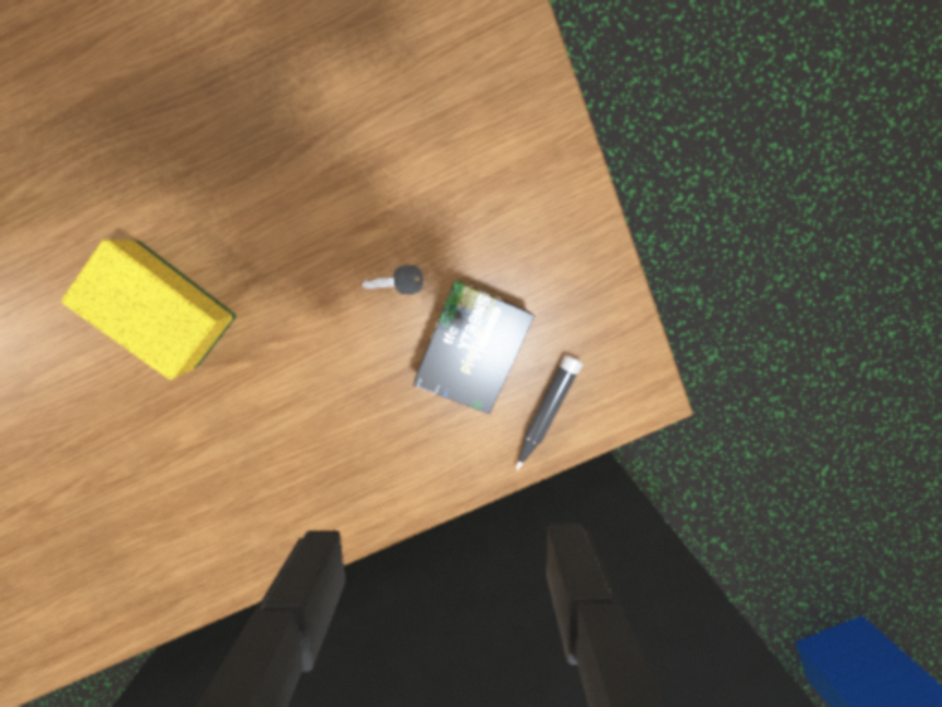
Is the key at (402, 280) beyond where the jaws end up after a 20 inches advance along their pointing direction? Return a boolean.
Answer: false
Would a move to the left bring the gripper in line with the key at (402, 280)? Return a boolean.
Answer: true
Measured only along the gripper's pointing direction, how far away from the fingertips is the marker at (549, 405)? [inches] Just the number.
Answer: 9.4
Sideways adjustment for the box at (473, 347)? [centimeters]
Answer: 1.1 to the right
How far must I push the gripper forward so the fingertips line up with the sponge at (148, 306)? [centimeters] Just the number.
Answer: 20.4
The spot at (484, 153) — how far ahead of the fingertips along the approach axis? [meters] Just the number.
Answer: 0.251
